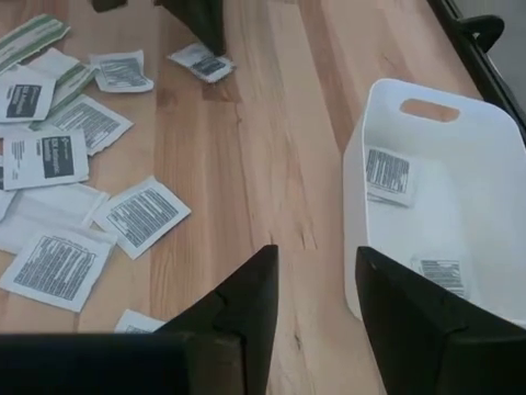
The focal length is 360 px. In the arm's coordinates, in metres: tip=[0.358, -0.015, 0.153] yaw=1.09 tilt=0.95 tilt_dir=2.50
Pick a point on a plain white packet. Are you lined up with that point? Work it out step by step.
Plain white packet: pixel (58, 206)
Spot straight below the gripper: (250, 350)
Offset right in the picture ≈ -0.151 m
Offset up in the picture ≈ 0.093 m
Picture right, in the arm's axes = (cos(yaw), sin(yaw)) = (cos(1.09), sin(1.09)) = (0.462, 0.887)
Picture up, in the arm's axes = (-sin(yaw), cos(yaw)) = (-0.887, 0.462)
Move = offset right × picture right + offset up × picture up = -0.151 × (0.462, 0.887) + 0.093 × (-0.887, 0.462) = (-0.152, -0.091) m
Target = tip + move = (0.358, -0.015) + (-0.152, -0.091) = (0.206, -0.106) m
Length of the move = √((-0.152)² + (-0.091)²) = 0.177 m
Lined up (within 0.02 m)? 0.177 ≥ 0.02, so no
